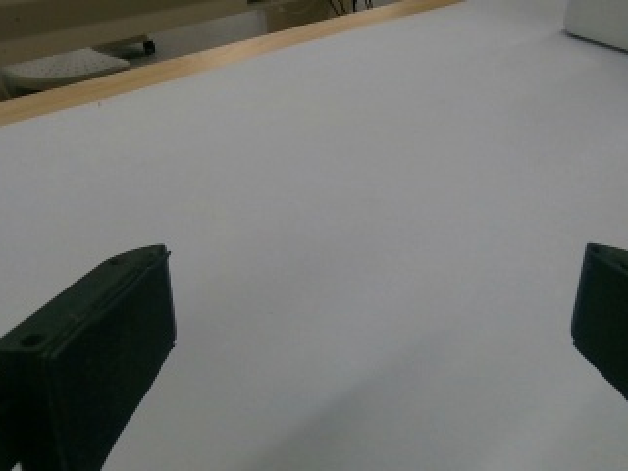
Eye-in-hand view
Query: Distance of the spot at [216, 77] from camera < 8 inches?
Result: No
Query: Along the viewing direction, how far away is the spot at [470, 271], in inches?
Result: About 7.6 inches
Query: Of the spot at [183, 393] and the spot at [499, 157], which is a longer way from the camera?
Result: The spot at [499, 157]
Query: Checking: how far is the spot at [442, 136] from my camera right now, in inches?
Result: About 10.9 inches
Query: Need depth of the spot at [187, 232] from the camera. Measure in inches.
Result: About 8.6 inches
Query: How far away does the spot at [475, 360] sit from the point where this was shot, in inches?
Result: About 6.3 inches
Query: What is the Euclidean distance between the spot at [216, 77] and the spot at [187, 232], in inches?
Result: About 7.4 inches
